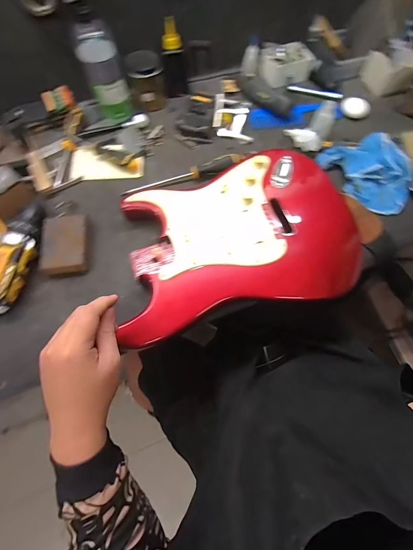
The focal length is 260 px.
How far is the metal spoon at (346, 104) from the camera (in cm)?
63.1
